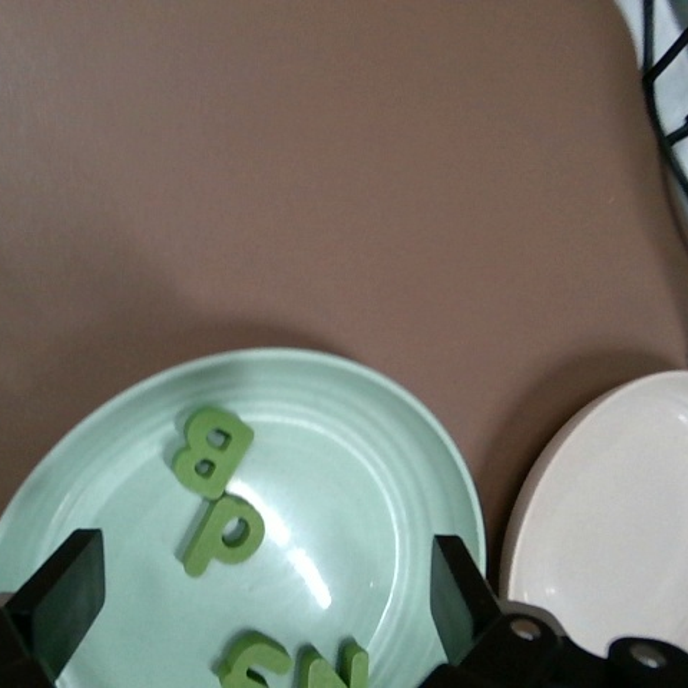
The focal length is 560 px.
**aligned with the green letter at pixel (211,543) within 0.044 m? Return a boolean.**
true

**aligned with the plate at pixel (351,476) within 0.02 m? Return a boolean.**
false

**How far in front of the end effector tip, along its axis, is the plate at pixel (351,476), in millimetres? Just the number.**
72

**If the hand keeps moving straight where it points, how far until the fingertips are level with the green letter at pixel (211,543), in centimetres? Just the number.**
4.3

